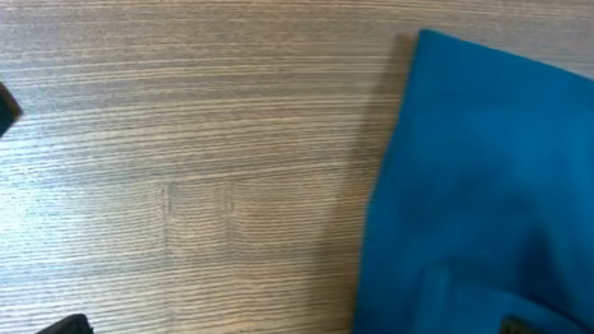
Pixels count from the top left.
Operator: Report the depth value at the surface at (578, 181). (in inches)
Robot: About 11 in from the camera.
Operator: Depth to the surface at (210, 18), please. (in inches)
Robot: About 10 in.
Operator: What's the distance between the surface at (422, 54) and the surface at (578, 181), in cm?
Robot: I'd say 14 cm.
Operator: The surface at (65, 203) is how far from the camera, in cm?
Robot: About 23 cm from the camera.
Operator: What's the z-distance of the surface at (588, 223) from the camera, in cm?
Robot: Maybe 28 cm.
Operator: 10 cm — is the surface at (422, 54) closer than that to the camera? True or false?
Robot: False
